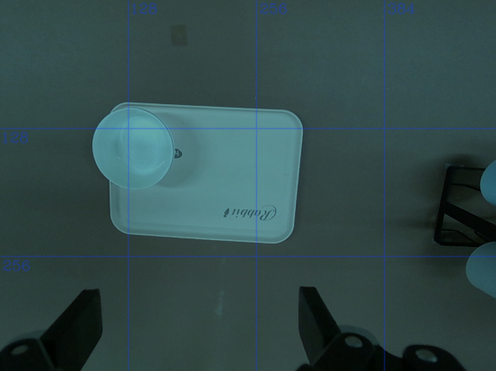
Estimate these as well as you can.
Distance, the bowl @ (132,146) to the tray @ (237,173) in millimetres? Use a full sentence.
distance from the bowl @ (132,146) to the tray @ (237,173) is roughly 173 millimetres
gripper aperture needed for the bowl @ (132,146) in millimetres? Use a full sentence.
The breadth of the bowl @ (132,146) is about 119 millimetres.
